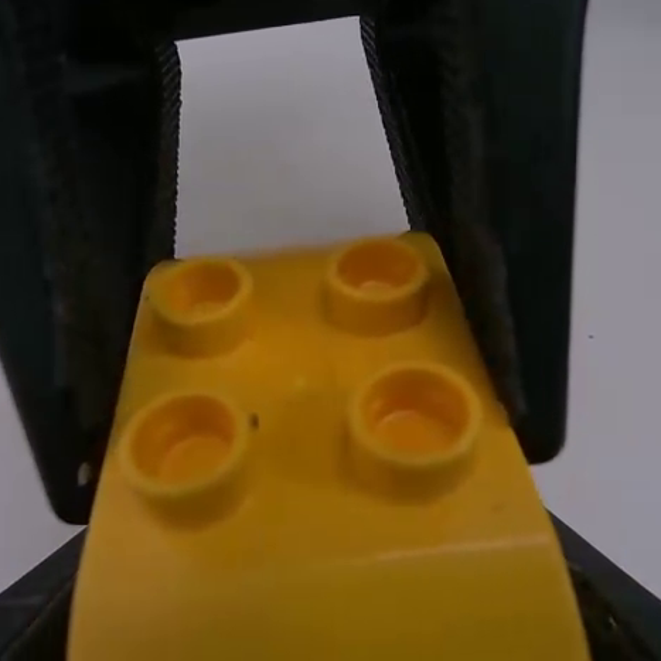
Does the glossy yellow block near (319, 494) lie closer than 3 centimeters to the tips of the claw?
No.

